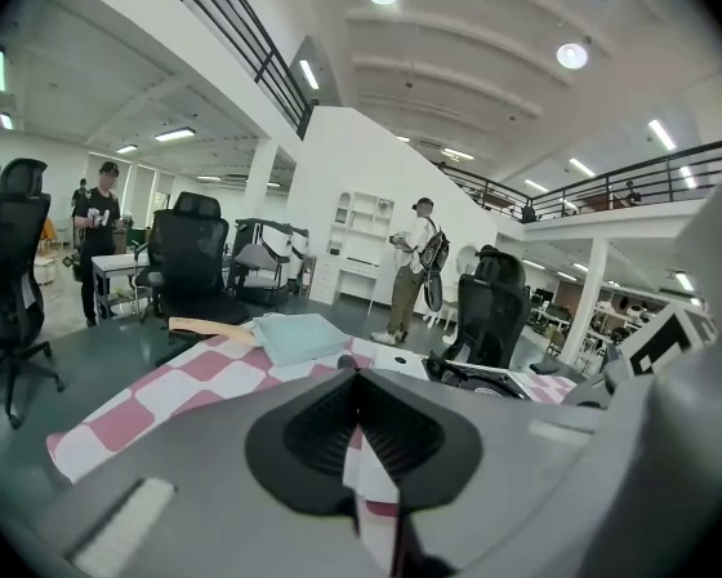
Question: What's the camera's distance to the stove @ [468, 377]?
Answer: Around 0.32 meters.

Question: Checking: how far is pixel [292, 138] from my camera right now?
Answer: Around 2.73 meters.

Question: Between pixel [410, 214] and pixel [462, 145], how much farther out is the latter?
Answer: Around 2.26 meters.

